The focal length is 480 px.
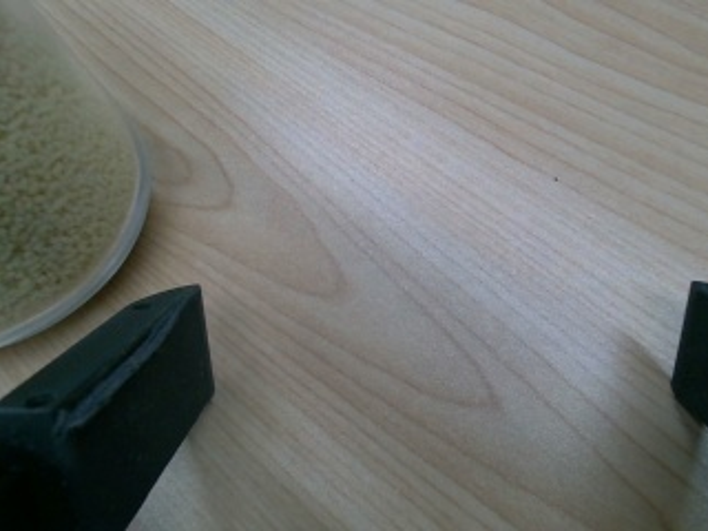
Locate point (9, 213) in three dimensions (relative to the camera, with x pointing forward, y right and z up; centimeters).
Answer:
(8.4, -5.7, 0.9)

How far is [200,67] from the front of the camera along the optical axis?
15.4cm

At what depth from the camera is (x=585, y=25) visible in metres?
0.155

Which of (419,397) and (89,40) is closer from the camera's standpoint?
(419,397)

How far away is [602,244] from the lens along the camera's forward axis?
11.5 cm

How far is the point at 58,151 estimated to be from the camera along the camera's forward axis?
0.292 ft

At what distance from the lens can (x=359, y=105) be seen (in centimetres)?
14.2

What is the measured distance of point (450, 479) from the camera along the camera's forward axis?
0.306ft

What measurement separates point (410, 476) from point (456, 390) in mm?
20

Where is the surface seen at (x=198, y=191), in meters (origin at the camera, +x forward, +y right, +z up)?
(0.130, -0.041, 0.019)

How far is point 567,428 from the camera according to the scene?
0.096 m

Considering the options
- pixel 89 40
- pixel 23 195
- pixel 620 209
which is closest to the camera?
pixel 23 195

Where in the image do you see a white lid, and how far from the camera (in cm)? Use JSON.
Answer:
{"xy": [16, 189], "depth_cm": 8.4}

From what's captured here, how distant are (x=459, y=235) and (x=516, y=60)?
0.068 m

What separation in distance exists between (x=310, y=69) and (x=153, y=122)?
4.9 cm

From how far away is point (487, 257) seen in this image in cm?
11.5

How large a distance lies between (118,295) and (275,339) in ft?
0.130
